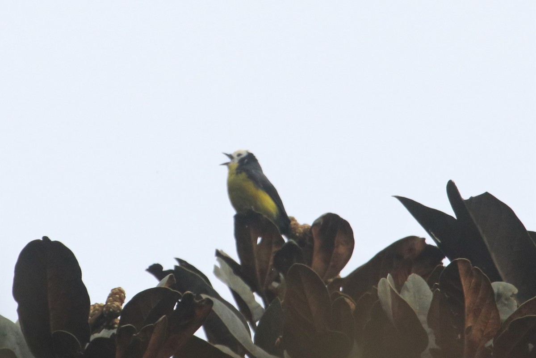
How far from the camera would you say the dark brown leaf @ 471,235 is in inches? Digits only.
36

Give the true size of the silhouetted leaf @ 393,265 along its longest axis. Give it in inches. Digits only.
4

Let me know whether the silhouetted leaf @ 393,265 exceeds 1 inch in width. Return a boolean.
true

